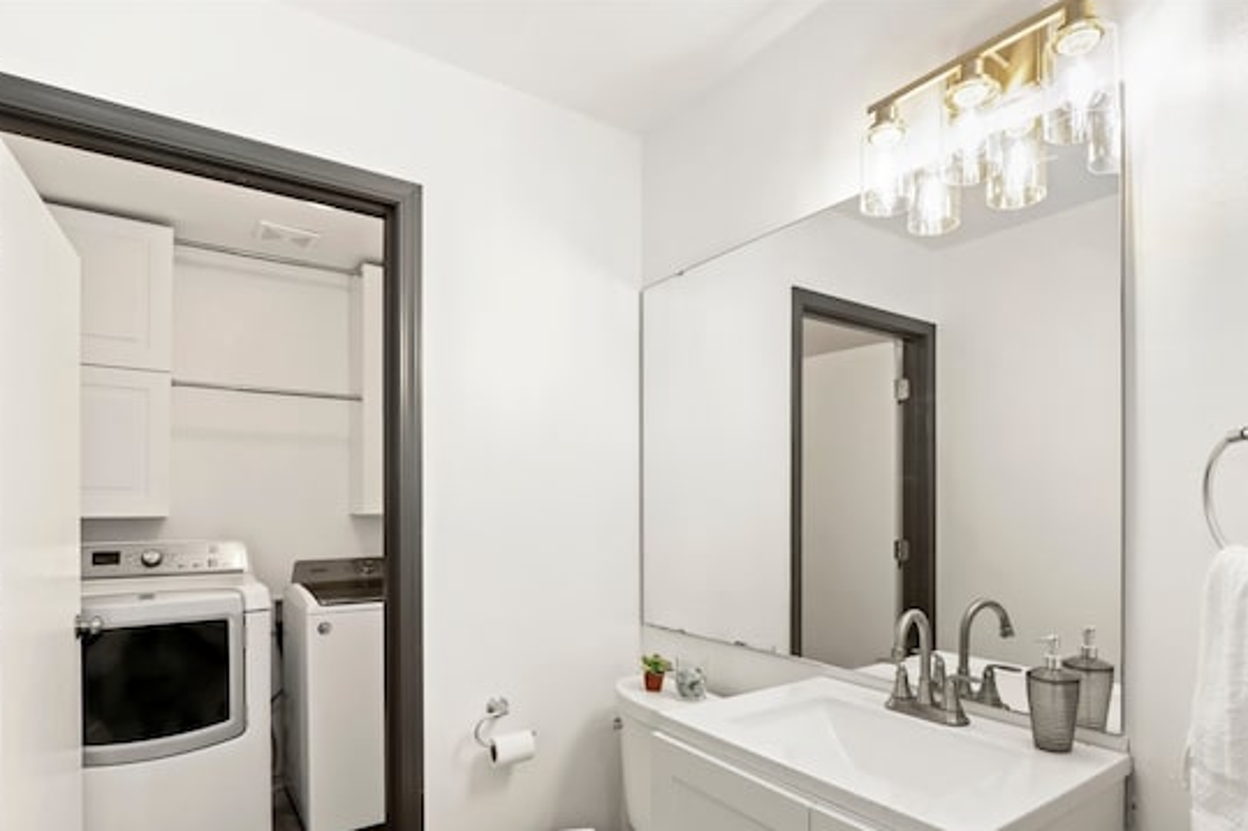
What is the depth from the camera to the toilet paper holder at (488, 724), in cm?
191.1
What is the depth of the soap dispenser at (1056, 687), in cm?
117.2
